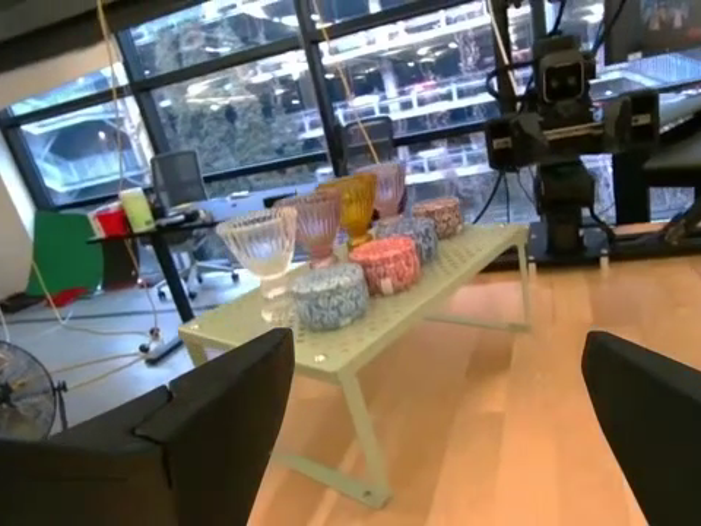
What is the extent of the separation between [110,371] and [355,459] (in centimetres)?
288.2

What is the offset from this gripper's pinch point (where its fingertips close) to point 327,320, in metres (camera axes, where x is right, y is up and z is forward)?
(-0.037, -0.025, 0.267)

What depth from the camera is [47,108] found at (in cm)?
438.4

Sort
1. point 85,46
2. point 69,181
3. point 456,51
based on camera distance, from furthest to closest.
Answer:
point 69,181 → point 85,46 → point 456,51

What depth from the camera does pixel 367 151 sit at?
3.61 metres

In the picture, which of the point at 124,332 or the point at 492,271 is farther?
the point at 124,332

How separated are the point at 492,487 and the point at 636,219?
908 mm

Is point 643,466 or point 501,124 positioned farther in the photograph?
point 501,124

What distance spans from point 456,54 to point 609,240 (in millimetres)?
2897

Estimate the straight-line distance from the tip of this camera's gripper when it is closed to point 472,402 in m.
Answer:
0.40

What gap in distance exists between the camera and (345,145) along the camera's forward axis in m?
3.65

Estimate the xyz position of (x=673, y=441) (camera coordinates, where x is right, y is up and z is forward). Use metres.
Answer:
(0.053, -0.029, 0.072)

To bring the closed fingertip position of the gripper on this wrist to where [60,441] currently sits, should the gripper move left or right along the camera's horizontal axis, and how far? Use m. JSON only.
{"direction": "left", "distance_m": 0.055}

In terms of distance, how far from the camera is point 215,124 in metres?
3.93

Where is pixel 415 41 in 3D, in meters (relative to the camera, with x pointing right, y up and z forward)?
(0.461, 1.551, 3.289)

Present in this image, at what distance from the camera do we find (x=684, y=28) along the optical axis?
3.940ft

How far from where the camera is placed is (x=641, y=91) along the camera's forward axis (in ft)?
1.59

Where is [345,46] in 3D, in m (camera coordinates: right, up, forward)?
(-0.030, 1.573, 3.449)

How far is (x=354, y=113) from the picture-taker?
356.9 cm

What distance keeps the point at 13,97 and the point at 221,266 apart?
2.40 metres

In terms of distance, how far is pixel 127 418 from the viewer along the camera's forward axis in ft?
0.22

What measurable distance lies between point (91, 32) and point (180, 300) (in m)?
2.40

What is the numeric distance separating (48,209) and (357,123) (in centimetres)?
320.5

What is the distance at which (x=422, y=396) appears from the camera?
1.644 ft

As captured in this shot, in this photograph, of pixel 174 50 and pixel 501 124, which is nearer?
pixel 501 124

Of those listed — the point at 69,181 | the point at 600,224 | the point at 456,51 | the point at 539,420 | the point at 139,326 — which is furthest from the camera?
the point at 69,181

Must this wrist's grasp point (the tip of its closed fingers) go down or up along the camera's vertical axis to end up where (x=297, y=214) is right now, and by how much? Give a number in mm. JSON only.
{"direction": "up", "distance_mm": 66}
